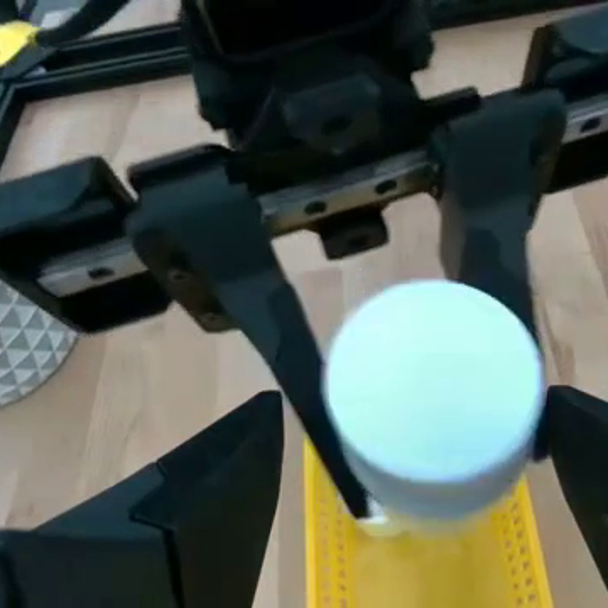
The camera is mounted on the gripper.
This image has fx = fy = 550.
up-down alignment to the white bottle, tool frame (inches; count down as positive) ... -0.5
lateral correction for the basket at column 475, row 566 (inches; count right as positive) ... 2.1
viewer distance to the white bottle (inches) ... 3.5
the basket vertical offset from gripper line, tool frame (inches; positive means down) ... 7.3
